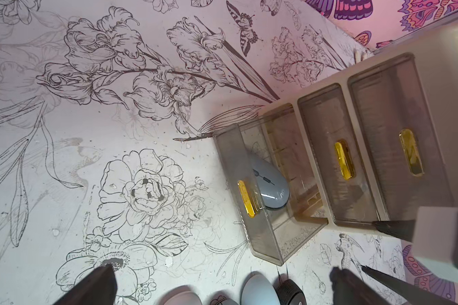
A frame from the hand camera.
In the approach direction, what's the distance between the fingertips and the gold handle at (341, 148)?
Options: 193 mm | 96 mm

193 mm

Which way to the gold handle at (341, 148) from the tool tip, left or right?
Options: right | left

right

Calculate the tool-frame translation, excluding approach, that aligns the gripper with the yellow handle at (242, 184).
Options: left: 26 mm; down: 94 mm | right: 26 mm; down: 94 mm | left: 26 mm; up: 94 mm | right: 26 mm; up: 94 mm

right: 26 mm; down: 94 mm

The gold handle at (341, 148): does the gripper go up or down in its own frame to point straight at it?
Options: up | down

down

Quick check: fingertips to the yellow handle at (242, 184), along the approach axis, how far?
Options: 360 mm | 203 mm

203 mm

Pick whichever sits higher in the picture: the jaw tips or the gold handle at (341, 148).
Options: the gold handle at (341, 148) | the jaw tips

the gold handle at (341, 148)

